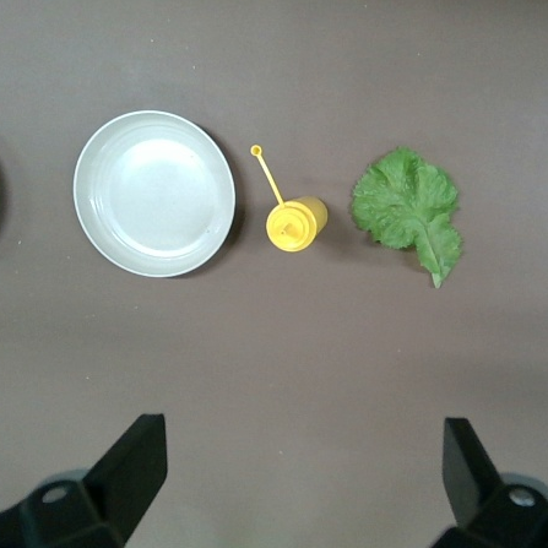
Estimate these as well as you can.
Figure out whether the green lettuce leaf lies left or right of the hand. Should be right.
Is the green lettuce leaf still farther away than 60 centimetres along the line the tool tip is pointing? nope
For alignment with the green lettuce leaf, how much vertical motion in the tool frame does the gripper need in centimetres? The green lettuce leaf is 7.4 centimetres up.
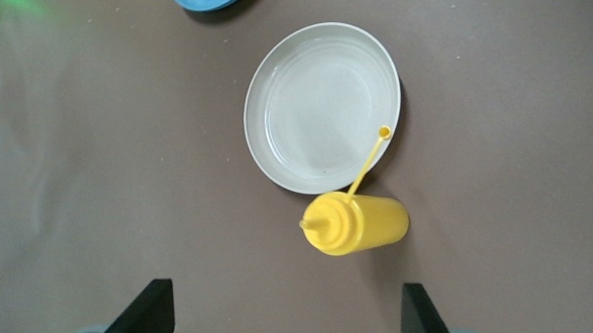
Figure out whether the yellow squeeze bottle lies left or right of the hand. Should be right.
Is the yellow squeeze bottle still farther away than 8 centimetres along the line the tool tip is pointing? yep
